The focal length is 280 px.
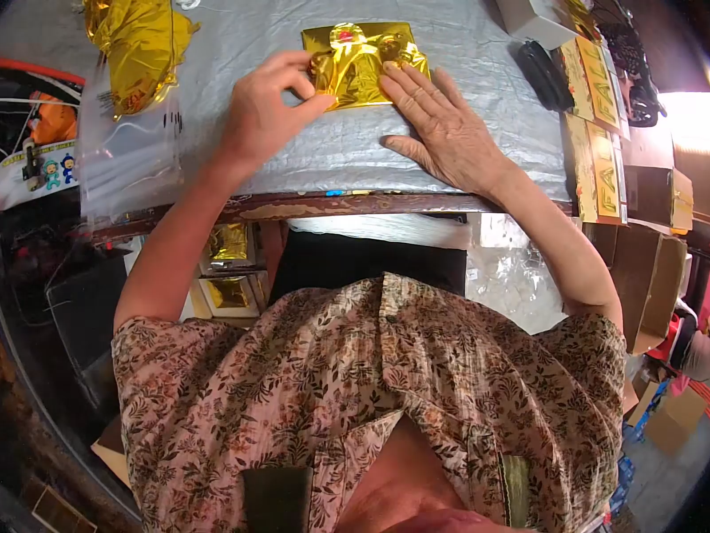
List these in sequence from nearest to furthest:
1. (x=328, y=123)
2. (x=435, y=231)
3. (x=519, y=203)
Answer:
(x=519, y=203), (x=328, y=123), (x=435, y=231)

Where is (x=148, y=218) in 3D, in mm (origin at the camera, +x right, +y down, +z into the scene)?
(-273, -64, 285)

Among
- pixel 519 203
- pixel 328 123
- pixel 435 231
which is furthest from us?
pixel 435 231

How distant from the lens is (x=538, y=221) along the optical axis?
243 millimetres

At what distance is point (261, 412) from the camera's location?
0.182m

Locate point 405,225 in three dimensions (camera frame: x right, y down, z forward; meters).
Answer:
(0.090, -0.073, 0.478)

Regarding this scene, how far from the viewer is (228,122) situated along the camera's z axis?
215 mm

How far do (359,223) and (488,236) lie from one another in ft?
2.084

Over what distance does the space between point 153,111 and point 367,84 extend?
29.0 cm

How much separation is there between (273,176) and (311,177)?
43 millimetres

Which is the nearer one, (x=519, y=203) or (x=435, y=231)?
(x=519, y=203)

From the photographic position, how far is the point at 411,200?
29.2cm

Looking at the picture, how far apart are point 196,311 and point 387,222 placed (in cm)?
72.6

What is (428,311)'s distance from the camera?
0.311 m

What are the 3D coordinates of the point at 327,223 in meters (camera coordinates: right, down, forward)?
(-0.047, -0.073, 0.461)

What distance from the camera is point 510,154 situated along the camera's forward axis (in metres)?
0.291

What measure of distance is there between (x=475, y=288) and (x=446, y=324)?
0.950m

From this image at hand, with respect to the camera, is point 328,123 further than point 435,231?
No

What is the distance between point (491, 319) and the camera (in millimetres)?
324

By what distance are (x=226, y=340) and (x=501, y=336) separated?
1.112ft

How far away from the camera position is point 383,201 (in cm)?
29.1

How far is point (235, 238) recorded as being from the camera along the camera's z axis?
2.597 ft

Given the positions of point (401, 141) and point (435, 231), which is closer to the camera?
point (401, 141)
